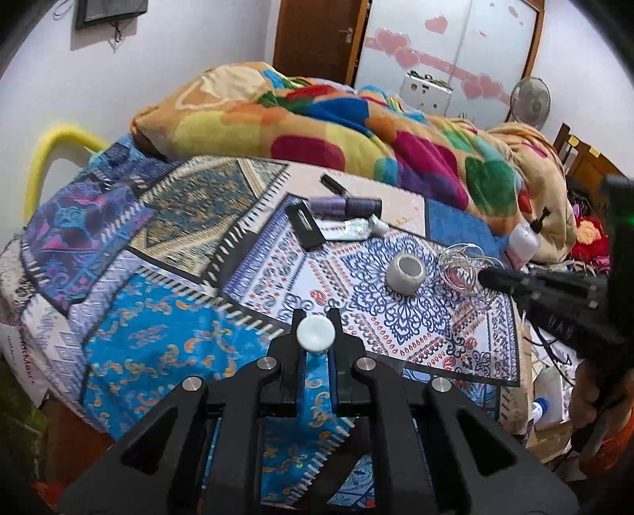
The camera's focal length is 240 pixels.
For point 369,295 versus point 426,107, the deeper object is point 426,107.
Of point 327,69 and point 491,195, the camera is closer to point 491,195.
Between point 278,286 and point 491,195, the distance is eighteen inches.
